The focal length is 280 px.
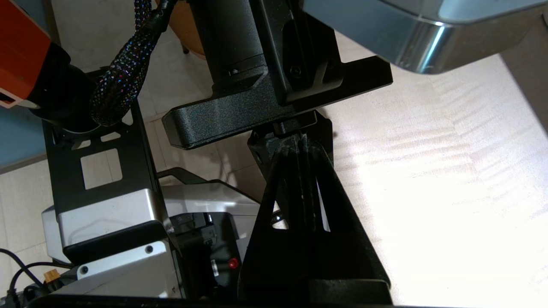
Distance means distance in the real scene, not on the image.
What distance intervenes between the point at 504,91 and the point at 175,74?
3.495 feet

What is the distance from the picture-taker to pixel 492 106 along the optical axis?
0.270 metres

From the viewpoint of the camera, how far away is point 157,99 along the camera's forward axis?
1.084 meters

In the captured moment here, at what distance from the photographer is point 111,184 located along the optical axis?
1.423 feet

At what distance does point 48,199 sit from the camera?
39.35 inches

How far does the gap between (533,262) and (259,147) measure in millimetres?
272

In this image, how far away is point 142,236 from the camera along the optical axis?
42.4 centimetres

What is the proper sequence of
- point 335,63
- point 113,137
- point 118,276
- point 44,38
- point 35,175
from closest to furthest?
1. point 335,63
2. point 118,276
3. point 44,38
4. point 113,137
5. point 35,175

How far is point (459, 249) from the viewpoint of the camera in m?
0.240

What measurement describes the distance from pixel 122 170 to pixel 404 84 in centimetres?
41.7

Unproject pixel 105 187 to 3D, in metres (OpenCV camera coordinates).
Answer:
(-0.264, 0.051, 0.432)

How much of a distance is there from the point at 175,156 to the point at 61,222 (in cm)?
62.9

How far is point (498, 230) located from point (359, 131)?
0.150 m

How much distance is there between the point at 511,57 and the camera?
28.3cm

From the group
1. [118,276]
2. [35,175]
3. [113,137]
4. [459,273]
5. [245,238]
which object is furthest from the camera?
[35,175]

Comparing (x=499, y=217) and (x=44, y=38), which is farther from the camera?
(x=44, y=38)

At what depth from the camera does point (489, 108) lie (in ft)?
0.884

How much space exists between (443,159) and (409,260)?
3.88 inches

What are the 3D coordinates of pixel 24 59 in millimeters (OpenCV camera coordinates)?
(-269, -103, 298)

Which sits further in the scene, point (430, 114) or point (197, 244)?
point (197, 244)

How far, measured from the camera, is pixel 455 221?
246mm

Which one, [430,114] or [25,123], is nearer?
[430,114]

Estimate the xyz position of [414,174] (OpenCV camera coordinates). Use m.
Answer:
(0.131, 0.018, 0.255)
